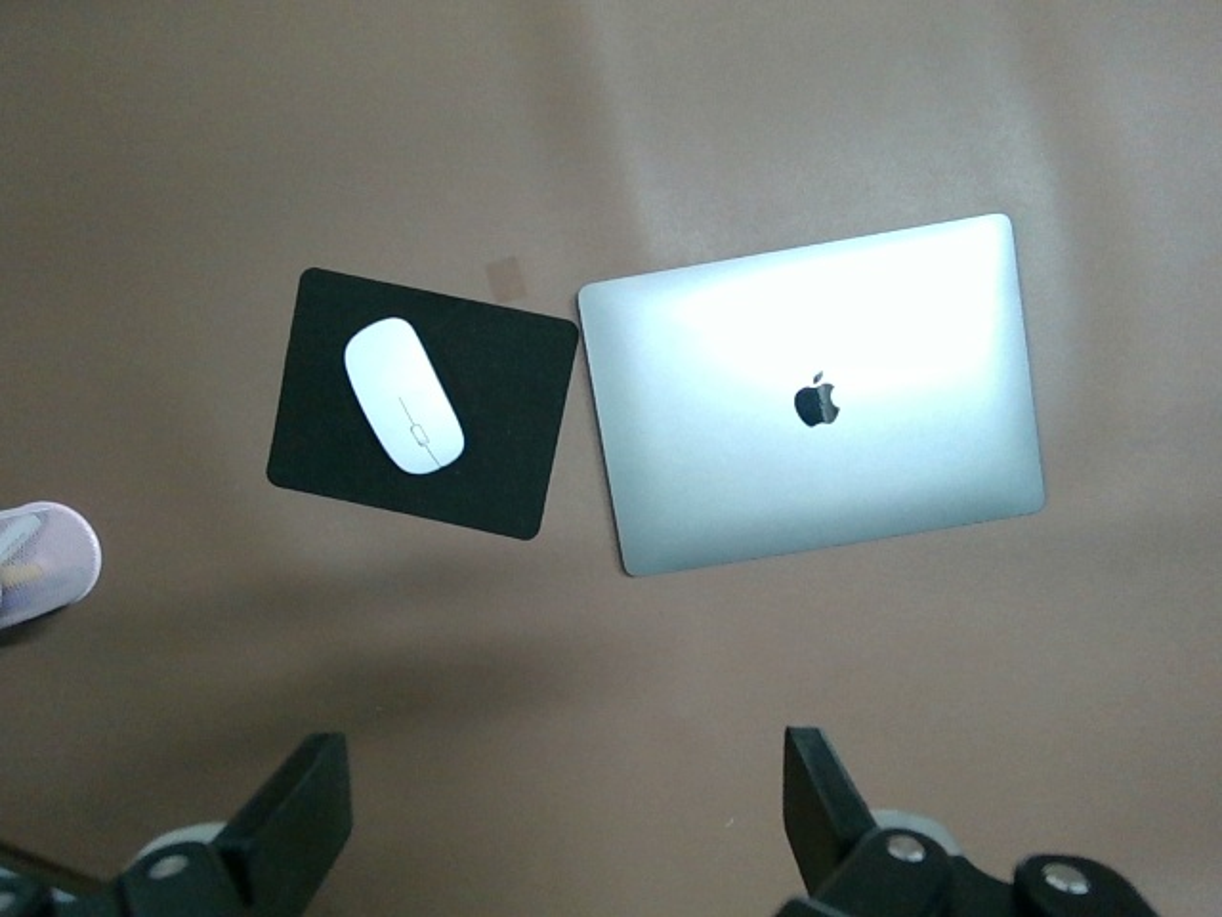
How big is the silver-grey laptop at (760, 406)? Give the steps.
Physical size ≈ 30.1 cm
Endpoints: (602, 434), (1025, 361)
Size in pixels = sqrt((1025 - 602)^2 + (434 - 361)^2) = 429 px
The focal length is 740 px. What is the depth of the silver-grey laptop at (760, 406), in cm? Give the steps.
Distance from the camera = focal length * physical size / size in pixels = 740 * 30.1 / 429 = 51.9 cm
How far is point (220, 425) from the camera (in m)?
0.55
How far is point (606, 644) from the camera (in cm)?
55.0
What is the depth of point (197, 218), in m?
0.53
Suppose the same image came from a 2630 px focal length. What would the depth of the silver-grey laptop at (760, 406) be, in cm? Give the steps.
Distance from the camera = focal length * physical size / size in pixels = 2630 * 30.1 / 429 = 184.5 cm
